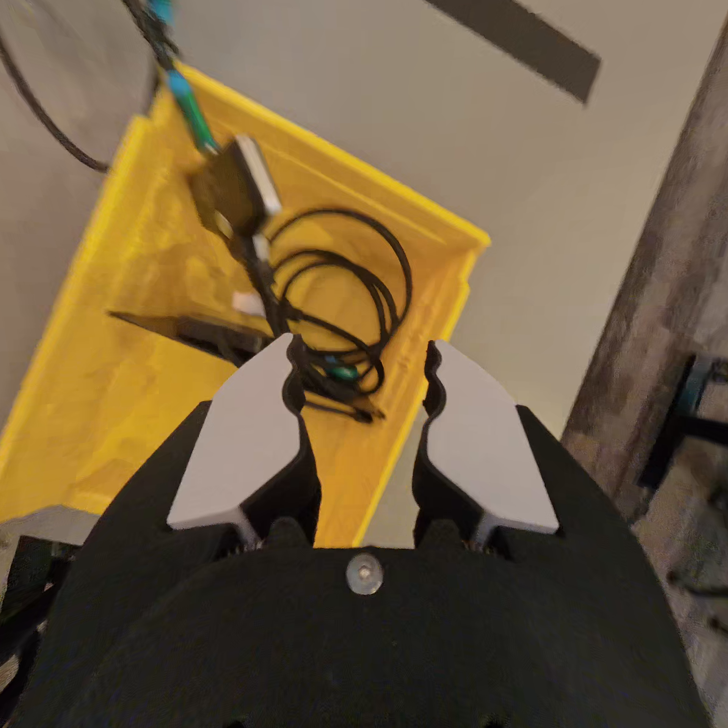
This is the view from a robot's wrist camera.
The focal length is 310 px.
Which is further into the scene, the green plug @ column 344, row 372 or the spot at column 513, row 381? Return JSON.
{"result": "spot at column 513, row 381"}
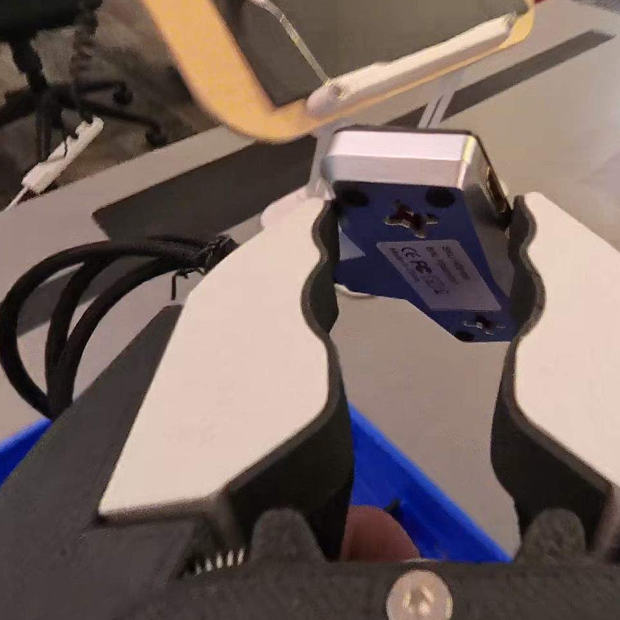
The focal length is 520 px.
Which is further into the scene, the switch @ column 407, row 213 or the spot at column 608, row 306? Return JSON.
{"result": "switch @ column 407, row 213"}
